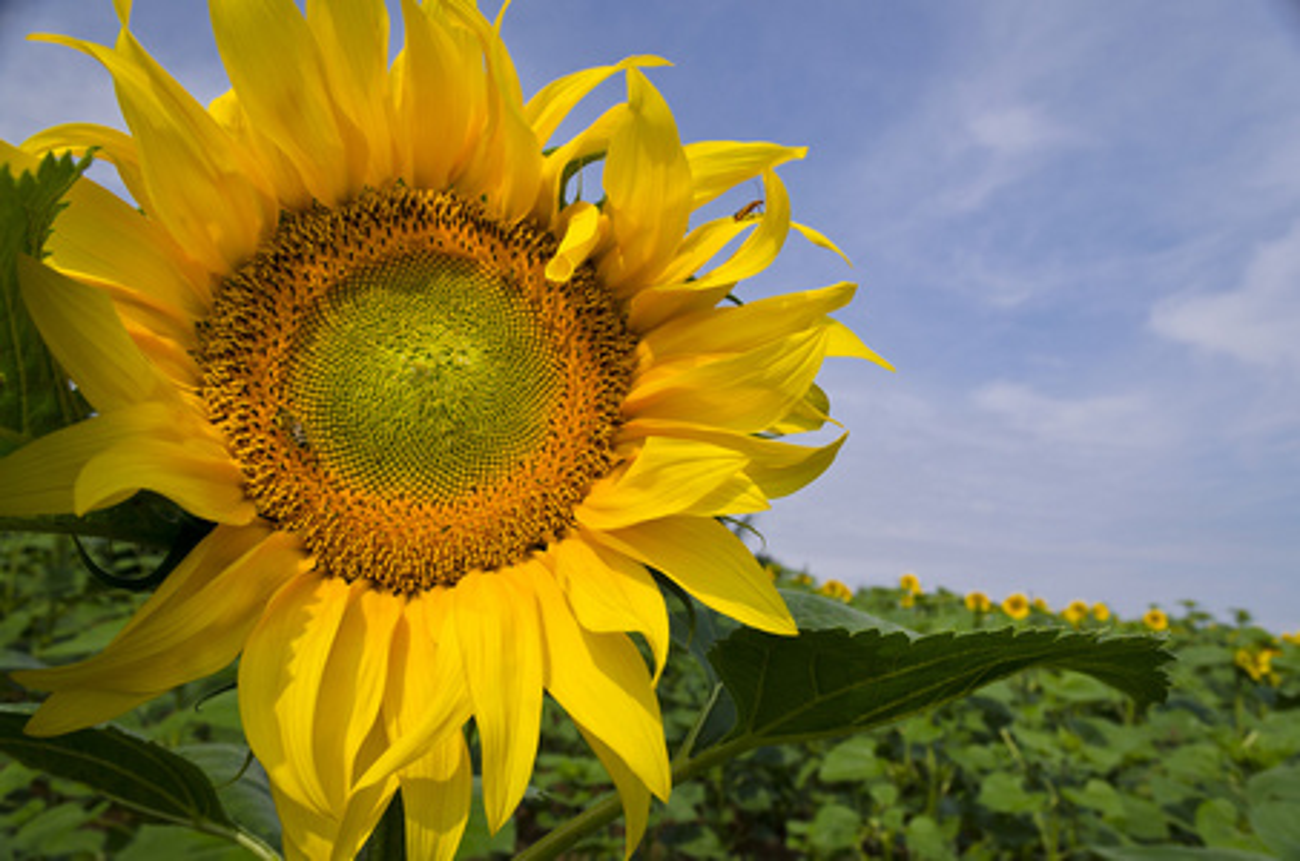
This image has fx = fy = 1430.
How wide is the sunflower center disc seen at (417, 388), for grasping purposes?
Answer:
107 mm
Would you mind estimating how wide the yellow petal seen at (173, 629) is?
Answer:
23 mm
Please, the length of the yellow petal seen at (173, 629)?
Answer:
80 mm
